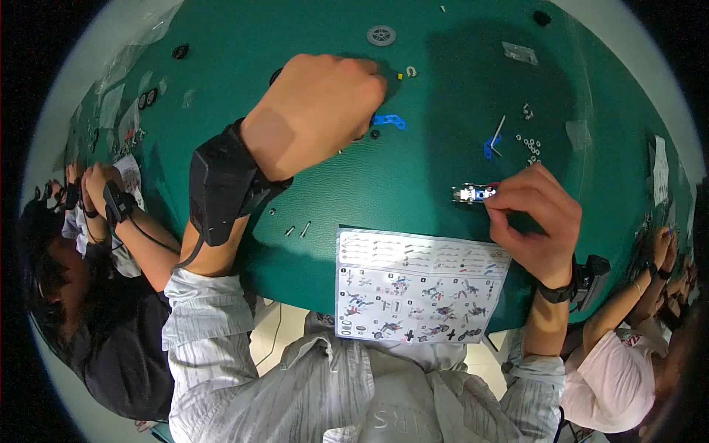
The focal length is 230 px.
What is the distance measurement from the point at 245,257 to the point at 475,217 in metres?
0.318

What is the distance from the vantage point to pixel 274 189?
0.152 metres

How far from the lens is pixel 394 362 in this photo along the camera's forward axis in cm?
35.0

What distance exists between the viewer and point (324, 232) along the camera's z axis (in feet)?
0.889

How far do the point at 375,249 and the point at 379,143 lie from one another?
0.404 feet

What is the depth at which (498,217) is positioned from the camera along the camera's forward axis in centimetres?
18.5

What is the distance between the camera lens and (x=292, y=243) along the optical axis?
279 mm

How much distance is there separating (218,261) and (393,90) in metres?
0.270

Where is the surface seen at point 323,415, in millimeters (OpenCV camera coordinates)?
(-50, 204, 195)

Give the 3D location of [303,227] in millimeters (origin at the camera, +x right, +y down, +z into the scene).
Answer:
(-77, -11, 270)

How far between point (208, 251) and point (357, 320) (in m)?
0.216

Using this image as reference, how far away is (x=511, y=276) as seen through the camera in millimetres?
270

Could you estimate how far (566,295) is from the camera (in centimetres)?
17.8

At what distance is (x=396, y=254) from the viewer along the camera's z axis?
270 millimetres

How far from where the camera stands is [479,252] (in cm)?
26.3

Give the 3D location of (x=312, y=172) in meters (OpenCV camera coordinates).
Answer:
(-0.063, -0.073, 0.247)

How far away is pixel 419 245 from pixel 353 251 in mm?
79
